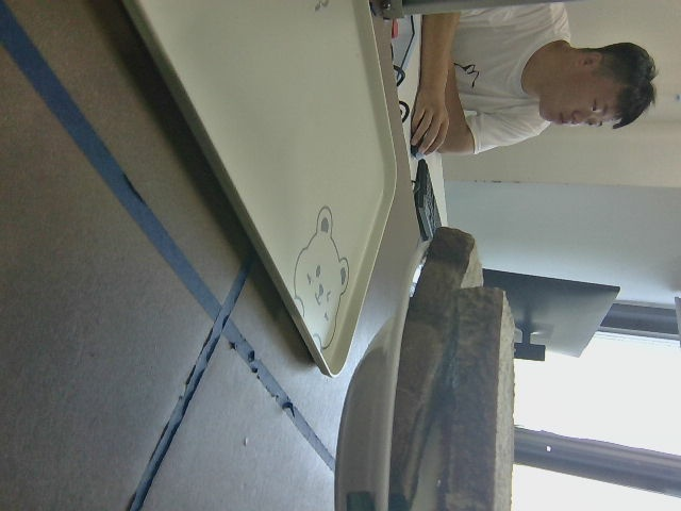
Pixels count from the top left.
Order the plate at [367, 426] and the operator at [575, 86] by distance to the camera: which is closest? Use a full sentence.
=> Of the plate at [367, 426] and the operator at [575, 86], nearest the camera position is the plate.
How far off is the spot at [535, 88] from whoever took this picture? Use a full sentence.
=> In camera coordinates, the spot at [535, 88] has a depth of 52 inches.
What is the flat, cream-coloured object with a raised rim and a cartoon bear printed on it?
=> It is a tray.
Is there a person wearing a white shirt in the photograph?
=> Yes, there is.
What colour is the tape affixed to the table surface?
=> Blue
